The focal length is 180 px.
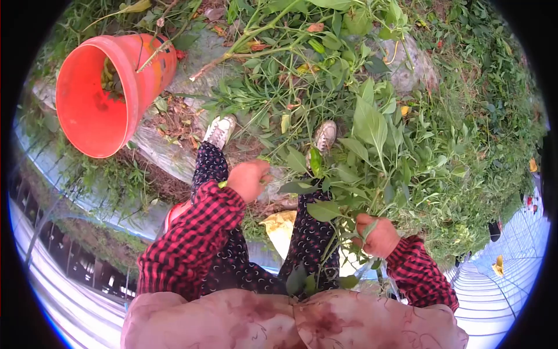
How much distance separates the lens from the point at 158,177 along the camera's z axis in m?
0.834

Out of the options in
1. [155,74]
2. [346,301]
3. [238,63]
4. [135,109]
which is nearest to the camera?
[346,301]

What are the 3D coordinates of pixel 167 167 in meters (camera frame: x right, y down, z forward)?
(-0.554, -0.043, 0.748)

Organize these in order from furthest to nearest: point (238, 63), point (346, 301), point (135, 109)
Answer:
1. point (238, 63)
2. point (135, 109)
3. point (346, 301)

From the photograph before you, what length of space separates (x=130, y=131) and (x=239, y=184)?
286 millimetres

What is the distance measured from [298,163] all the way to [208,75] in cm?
42.8

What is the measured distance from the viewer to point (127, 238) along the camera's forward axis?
1457 mm

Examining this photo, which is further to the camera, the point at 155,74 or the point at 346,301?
the point at 155,74

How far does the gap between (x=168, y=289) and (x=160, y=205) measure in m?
1.011

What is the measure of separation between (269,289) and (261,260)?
3.205ft

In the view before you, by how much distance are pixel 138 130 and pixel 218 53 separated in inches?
20.55

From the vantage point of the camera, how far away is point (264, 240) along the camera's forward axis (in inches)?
47.43

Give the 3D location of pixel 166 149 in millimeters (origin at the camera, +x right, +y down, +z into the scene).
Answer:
(-541, -127, 709)

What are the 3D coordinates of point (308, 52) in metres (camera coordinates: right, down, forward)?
(0.090, -0.407, 0.482)

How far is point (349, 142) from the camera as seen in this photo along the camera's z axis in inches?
15.17

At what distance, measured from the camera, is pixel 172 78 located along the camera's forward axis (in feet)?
1.625

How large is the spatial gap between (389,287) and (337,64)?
73.6 centimetres

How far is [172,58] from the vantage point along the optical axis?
0.422 m

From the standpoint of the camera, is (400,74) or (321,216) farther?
(400,74)

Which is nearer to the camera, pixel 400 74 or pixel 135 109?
pixel 135 109

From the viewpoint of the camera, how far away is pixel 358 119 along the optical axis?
329 mm

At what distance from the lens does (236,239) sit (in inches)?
17.41

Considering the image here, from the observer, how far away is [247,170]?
335mm
